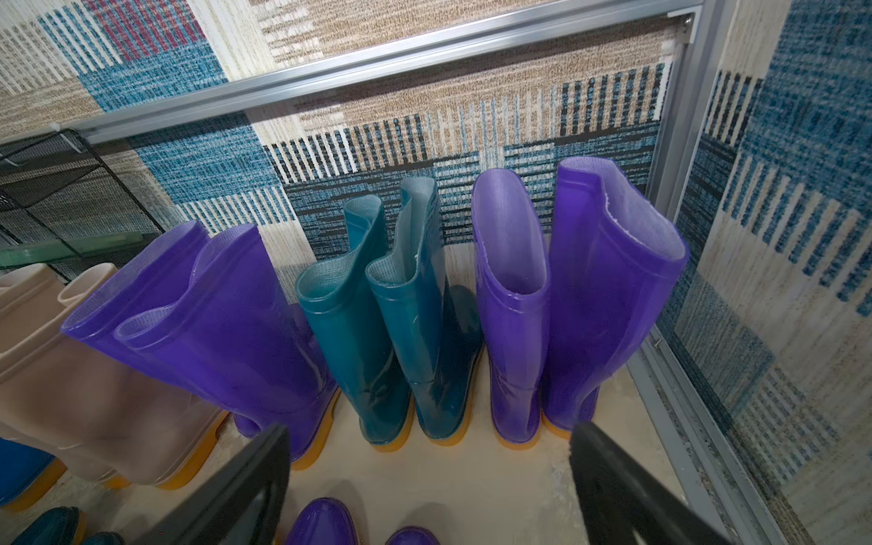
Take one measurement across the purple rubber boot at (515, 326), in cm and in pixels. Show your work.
True span ≈ 28.6 cm
Edges: (506, 170), (523, 448)
Span in the image = √((523 - 506)² + (448 - 170)²) = 279 px
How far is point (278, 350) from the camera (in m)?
0.348
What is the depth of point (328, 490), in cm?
37.9
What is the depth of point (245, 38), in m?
0.384
